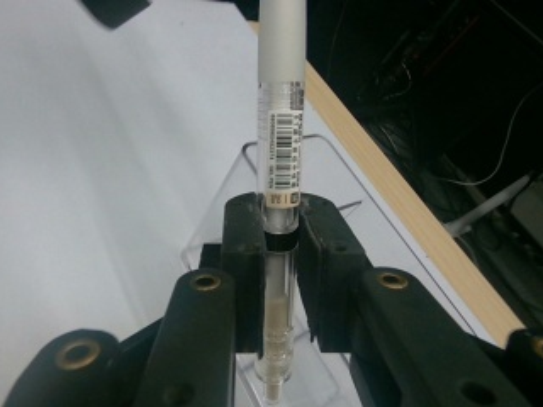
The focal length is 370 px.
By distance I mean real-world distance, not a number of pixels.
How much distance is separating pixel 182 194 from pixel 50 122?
105mm

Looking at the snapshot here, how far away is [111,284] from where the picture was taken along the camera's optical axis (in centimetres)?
20.4

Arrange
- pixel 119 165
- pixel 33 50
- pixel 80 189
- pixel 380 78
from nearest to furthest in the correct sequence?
pixel 80 189
pixel 119 165
pixel 33 50
pixel 380 78

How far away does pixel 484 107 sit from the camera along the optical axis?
4.505 feet

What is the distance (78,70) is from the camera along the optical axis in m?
0.290

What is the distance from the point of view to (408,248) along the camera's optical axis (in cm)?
35.2

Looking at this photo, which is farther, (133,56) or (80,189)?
(133,56)

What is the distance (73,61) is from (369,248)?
0.294m

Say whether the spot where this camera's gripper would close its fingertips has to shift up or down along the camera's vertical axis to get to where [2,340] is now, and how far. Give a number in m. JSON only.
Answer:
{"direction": "down", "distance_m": 0.058}

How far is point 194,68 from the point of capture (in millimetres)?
366

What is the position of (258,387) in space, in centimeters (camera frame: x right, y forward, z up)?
(-0.7, 20.2, -10.1)

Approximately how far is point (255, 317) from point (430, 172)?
186.6cm

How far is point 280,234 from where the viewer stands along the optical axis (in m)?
0.085

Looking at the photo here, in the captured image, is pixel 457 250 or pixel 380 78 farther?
pixel 380 78

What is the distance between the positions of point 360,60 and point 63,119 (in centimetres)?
131.2

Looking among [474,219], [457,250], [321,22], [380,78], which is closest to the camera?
[457,250]

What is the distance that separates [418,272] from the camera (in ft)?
1.108

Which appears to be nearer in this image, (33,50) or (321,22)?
(33,50)

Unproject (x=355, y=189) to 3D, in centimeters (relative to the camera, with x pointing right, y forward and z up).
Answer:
(8.1, 36.9, 1.4)

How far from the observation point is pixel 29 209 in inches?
8.09

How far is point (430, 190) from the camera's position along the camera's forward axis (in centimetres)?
169.4

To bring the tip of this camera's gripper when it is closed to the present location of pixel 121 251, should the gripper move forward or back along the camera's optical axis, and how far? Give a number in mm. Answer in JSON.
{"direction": "forward", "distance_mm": 105}

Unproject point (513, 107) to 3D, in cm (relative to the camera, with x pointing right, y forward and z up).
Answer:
(90.6, 145.1, 36.1)

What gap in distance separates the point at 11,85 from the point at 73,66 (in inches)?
2.13

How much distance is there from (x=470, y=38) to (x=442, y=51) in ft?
0.393

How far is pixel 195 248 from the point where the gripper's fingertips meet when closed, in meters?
0.140

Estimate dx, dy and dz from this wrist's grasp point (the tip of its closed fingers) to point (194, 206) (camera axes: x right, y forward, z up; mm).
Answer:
(-56, 152, 5)
